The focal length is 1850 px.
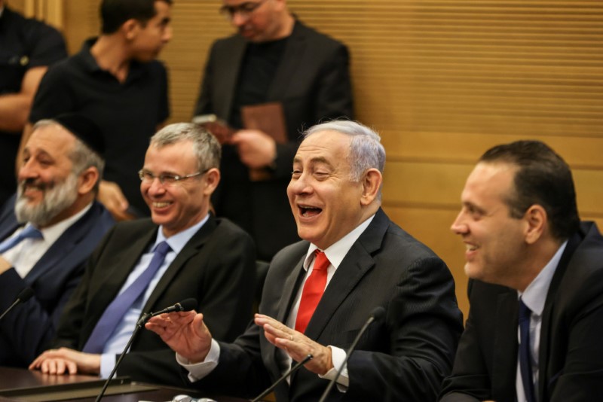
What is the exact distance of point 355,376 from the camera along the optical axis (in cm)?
528

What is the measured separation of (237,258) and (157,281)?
45 centimetres

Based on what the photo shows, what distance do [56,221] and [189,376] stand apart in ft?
8.04

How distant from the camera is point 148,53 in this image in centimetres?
1018

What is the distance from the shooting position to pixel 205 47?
38.0ft

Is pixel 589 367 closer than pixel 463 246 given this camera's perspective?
Yes

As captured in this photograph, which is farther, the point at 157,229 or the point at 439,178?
the point at 439,178

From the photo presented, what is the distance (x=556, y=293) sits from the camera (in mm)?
5038

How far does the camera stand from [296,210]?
620 cm

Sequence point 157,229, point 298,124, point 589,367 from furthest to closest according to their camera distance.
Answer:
point 298,124 > point 157,229 > point 589,367

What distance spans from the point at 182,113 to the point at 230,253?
185 inches

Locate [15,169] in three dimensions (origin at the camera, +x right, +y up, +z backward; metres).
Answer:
(-1.71, 0.19, -11.03)

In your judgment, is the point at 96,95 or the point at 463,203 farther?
the point at 96,95

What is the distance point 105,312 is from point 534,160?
9.14 feet

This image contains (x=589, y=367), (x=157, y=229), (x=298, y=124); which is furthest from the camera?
(x=298, y=124)

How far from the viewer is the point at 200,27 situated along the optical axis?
1159 cm

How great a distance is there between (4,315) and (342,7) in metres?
4.68

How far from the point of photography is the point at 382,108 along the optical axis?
10.4 meters

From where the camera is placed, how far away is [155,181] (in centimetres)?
757

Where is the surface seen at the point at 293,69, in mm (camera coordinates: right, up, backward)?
(-41, 682, -9570)

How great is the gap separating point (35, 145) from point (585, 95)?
285 centimetres

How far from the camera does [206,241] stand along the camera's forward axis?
7363mm

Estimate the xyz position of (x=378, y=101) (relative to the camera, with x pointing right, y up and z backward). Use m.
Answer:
(0.44, 0.56, -10.41)
